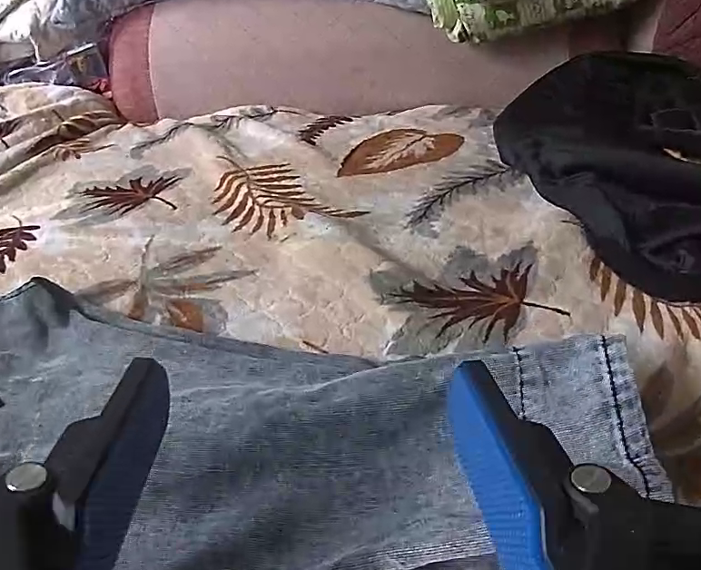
* **farther target (the black garment at (675, 171), the pants at (257, 444)):** black garment
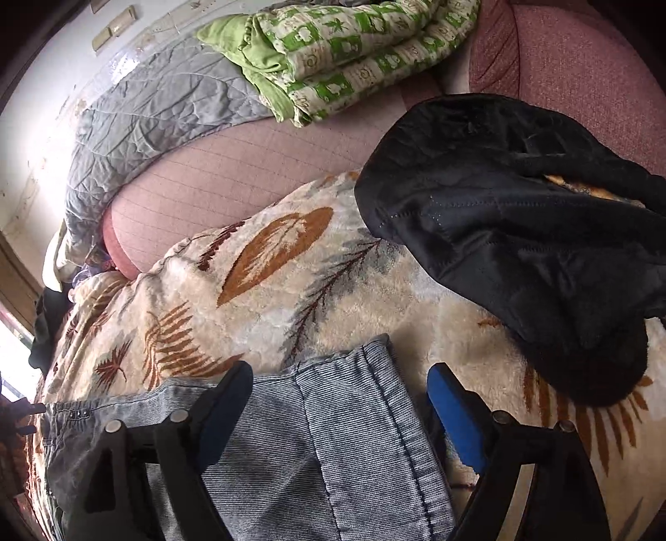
* **farther target (the spot at (275, 383), the pants at (341, 425)):** spot at (275, 383)
